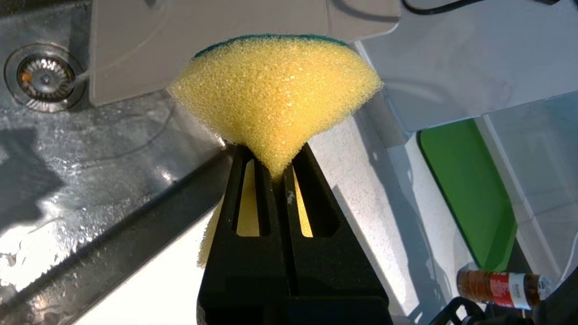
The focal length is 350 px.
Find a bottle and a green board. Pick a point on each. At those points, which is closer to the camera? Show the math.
Bottle: pixel (504, 289), depth ≈ 60.8 cm
Green board: pixel (451, 143), depth ≈ 69.6 cm
Comparison: 60.8 < 69.6
Answer: bottle
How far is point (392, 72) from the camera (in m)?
0.504
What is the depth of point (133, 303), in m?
0.309
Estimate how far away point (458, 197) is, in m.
0.678
